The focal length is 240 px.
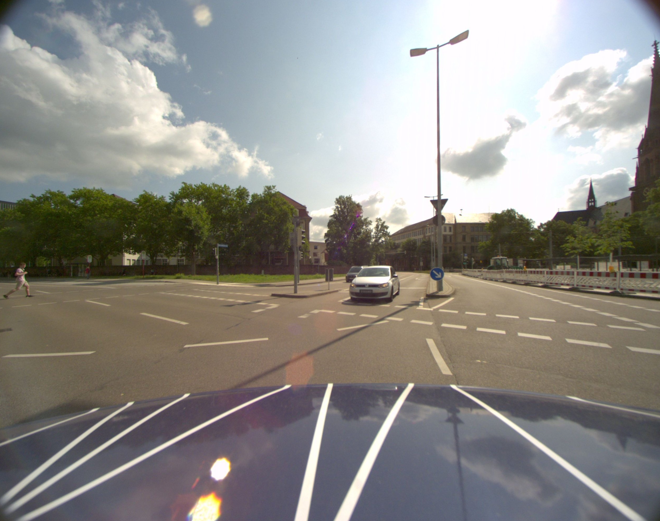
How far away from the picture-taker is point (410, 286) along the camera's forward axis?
17.5m

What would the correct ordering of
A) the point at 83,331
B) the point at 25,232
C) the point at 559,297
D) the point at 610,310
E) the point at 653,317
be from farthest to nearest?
the point at 25,232 → the point at 559,297 → the point at 610,310 → the point at 653,317 → the point at 83,331

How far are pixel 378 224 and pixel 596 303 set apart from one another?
191 ft

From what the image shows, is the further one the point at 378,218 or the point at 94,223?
the point at 378,218

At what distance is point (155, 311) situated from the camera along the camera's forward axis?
8.77 meters

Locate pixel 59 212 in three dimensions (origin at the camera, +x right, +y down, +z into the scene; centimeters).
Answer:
(-4931, -874, 4395)

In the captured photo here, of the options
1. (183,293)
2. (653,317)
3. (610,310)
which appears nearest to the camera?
(653,317)

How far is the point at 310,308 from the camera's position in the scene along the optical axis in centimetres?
873

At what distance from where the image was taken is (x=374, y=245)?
2648 inches

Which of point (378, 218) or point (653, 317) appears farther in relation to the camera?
point (378, 218)

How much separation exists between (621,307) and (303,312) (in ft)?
37.2

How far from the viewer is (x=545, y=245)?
71115mm

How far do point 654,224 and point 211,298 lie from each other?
8172 centimetres

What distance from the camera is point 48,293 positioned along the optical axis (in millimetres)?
14948

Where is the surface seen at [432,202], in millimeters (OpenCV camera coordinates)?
(5096, -2853, 11877)

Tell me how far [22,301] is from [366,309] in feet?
55.7

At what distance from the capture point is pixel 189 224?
99.8 feet

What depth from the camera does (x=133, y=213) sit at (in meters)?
46.7

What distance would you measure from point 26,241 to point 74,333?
69356mm

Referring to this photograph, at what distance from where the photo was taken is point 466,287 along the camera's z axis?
15.7 m

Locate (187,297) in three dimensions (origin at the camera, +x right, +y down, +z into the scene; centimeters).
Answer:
(-753, 195, 1265)

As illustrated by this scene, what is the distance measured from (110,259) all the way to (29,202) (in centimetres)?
1798
